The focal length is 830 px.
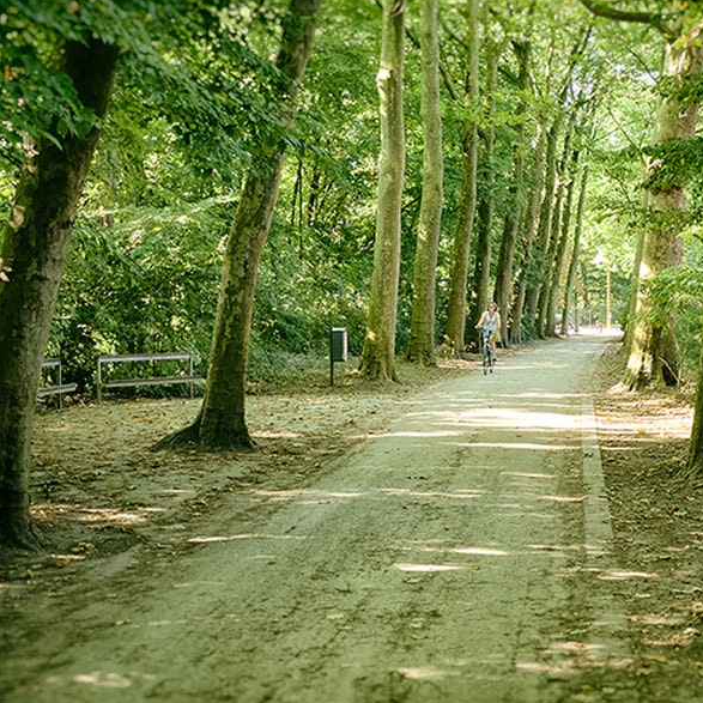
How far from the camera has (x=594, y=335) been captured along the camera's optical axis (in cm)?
6295

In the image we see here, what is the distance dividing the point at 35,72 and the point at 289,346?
16035mm

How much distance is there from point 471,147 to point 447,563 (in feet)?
70.8

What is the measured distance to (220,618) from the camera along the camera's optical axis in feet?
17.3

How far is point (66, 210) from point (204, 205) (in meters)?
11.8

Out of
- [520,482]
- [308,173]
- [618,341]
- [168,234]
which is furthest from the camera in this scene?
[618,341]

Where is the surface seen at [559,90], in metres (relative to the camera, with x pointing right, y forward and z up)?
(9.11, 36.17, 11.42)

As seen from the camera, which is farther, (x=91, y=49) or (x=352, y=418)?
(x=352, y=418)

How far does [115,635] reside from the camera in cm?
488

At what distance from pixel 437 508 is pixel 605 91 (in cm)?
3081

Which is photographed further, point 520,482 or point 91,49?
point 520,482

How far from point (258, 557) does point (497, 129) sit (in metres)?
25.8

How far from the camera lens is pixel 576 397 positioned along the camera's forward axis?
17.8 metres

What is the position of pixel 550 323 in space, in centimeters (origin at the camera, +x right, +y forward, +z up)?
(1203, 5064, 168)

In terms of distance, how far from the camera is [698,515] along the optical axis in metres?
8.04

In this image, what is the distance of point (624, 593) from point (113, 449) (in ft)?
23.8

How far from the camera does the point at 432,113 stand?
69.6 ft

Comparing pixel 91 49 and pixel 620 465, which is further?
pixel 620 465

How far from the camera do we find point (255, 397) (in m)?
17.7

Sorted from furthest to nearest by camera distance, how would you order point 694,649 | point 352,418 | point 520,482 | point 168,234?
1. point 168,234
2. point 352,418
3. point 520,482
4. point 694,649

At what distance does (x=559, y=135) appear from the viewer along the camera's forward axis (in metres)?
41.0

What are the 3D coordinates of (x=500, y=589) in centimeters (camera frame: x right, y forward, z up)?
(105, 598, -168)

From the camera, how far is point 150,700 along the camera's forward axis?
13.3 feet
